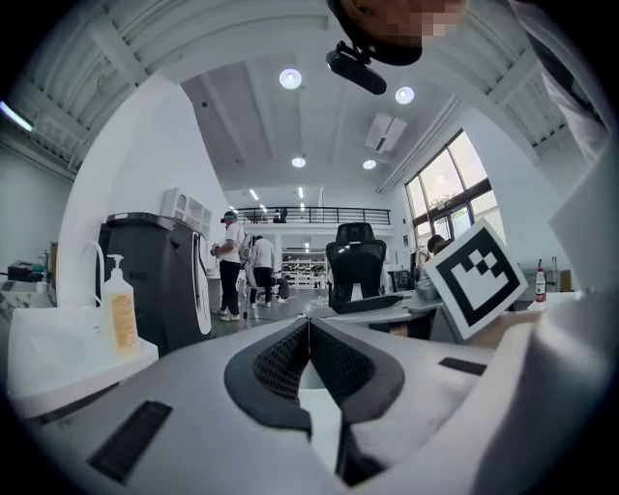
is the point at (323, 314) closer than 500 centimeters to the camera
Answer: yes
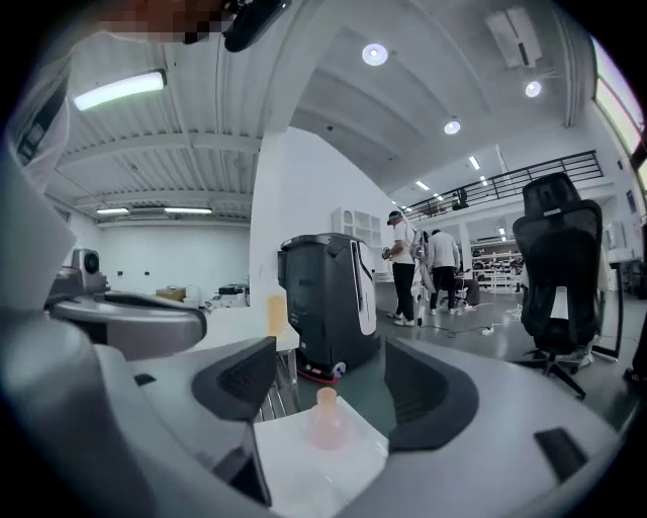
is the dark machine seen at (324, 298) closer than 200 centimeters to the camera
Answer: yes
